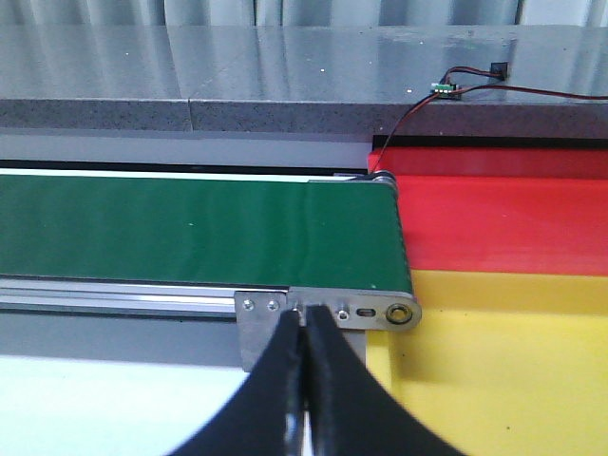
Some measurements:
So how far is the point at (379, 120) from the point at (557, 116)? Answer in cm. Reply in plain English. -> The distance is about 19.2cm.
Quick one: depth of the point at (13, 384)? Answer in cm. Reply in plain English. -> 31.8cm or so.
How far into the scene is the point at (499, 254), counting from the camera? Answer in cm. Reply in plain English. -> Looks like 42.9cm.
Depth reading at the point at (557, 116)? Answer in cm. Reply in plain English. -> 51.8cm from the camera.
